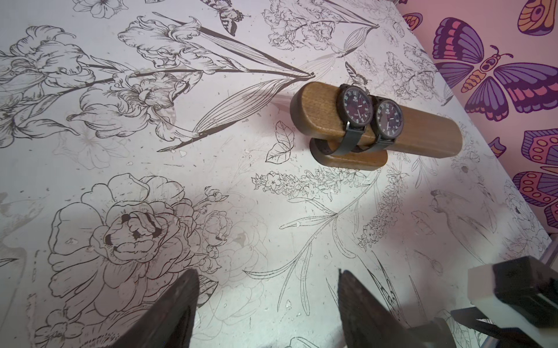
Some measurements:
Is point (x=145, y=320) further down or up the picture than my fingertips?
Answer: In the picture, point (x=145, y=320) appears further down.
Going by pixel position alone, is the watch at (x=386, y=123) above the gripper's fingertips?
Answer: Yes.
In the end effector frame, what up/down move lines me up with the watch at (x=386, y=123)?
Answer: That's 3.6 centimetres up, gripper frame.
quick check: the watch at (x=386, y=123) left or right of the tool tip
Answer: Right, I think.
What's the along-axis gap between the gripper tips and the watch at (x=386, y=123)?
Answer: Roughly 14.4 centimetres.
